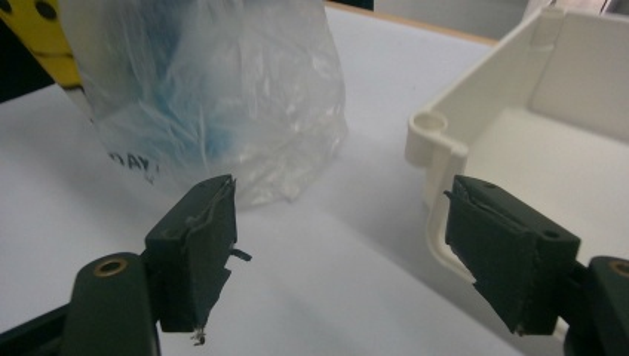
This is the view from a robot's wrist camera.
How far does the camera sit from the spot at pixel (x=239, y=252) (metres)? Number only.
0.214

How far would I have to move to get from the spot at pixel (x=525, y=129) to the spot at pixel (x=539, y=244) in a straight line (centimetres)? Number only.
25.6

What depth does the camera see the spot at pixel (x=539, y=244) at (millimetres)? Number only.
64

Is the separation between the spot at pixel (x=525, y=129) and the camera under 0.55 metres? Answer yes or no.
Yes

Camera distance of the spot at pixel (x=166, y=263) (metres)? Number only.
0.066

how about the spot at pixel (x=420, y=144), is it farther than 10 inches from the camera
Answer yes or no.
No

